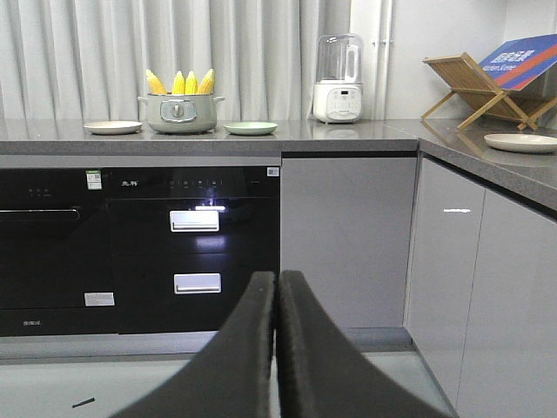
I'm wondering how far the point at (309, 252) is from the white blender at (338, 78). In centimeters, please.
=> 79.1cm
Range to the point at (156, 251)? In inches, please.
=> 59.4in
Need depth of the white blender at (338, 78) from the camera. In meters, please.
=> 1.858m
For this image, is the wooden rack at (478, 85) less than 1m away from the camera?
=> No
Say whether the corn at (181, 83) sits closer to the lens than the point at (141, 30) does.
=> Yes
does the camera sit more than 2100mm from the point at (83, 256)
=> No
